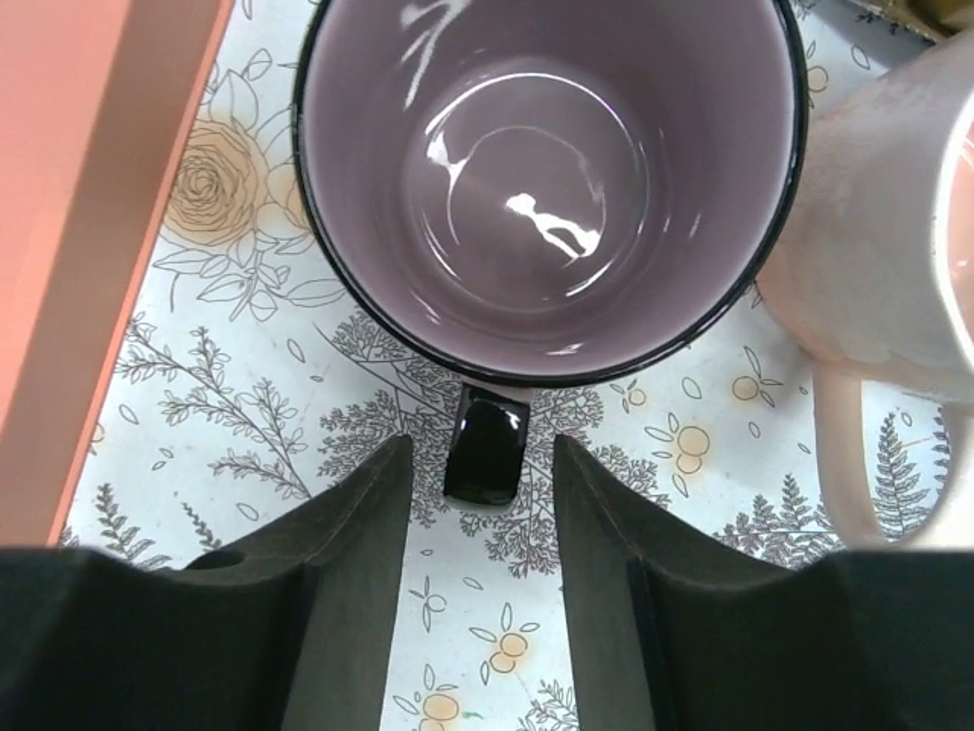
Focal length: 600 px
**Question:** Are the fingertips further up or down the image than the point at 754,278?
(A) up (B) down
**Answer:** B

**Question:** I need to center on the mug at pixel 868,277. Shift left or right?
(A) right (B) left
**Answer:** A

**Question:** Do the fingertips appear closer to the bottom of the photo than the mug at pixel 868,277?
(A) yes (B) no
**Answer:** A

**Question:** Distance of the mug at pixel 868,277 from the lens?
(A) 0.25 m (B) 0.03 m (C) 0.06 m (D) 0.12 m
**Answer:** D

